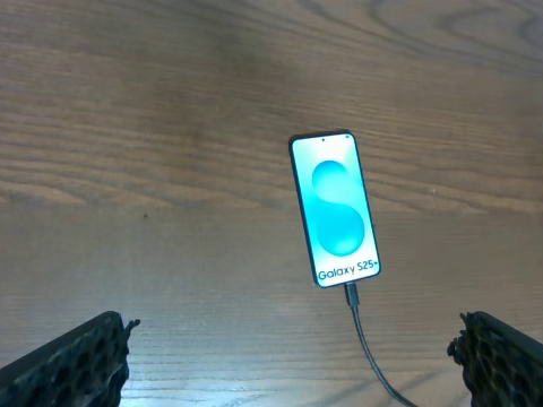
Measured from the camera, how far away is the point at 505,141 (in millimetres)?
462

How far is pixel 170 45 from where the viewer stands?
370 mm

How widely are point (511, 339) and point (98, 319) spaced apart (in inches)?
3.66

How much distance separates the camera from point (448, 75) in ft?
1.48

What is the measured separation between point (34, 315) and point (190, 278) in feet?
0.42

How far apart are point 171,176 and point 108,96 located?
9.4 cm

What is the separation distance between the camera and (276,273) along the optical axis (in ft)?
1.21

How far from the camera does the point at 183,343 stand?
1.119 feet

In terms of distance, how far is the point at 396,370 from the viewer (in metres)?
0.39

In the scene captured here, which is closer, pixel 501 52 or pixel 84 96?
pixel 84 96

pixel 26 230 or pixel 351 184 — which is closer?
pixel 26 230

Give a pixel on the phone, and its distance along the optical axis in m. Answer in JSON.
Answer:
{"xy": [336, 211], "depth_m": 0.384}

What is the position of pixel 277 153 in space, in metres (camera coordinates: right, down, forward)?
(0.007, -0.052, 0.384)

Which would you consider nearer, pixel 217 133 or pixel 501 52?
pixel 217 133

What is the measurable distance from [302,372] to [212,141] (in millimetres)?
247

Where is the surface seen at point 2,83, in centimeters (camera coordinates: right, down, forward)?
(-23.4, -10.5, 33.1)

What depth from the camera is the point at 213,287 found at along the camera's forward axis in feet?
1.16

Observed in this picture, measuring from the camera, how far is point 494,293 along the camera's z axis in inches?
16.96
